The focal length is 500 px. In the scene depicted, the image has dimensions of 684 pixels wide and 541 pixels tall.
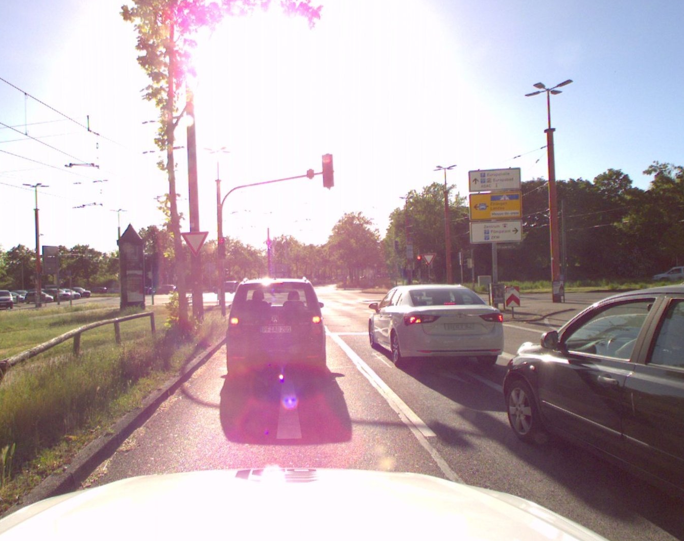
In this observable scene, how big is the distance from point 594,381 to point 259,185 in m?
15.2

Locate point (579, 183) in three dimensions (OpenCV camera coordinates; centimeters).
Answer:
(2946, -1087, 6895)

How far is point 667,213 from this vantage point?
6780cm

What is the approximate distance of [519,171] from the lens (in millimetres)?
23394

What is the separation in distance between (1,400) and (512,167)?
22502 mm

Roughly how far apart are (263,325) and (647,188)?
78.1 m

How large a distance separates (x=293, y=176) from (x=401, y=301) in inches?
372

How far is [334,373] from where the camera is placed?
331 inches

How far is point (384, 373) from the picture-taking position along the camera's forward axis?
8372 millimetres

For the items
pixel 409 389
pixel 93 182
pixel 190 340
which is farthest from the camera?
pixel 93 182

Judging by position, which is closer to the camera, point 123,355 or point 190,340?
point 123,355

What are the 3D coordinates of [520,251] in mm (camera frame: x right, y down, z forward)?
(22753, -2341, 70020)

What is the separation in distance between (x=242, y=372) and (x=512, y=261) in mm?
71254

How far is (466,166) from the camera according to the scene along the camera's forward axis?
23533mm

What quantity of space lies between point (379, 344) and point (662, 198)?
2713 inches

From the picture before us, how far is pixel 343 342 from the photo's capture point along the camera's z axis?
1248cm

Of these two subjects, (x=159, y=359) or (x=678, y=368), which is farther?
(x=159, y=359)

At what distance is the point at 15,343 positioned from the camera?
12093 mm

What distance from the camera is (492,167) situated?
23.7 m

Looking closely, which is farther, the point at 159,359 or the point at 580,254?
the point at 580,254

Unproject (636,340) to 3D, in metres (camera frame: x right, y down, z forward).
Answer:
(1.96, 0.48, 3.72)

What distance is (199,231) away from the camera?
14.2 m

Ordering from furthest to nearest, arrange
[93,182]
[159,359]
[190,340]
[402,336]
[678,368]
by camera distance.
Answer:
[93,182], [190,340], [402,336], [159,359], [678,368]
